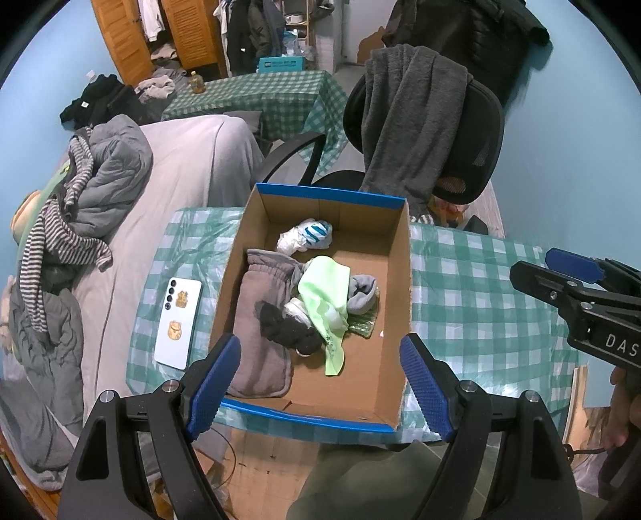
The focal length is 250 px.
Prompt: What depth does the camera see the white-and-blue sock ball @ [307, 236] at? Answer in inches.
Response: 15 in.

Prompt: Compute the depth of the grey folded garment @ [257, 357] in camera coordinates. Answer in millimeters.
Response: 298 mm.

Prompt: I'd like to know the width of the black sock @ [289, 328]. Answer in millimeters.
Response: 42 mm.

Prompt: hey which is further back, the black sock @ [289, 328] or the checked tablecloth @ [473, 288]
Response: The checked tablecloth.

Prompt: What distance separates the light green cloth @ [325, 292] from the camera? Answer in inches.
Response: 13 in.

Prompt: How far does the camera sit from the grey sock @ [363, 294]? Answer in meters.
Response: 0.35 m.

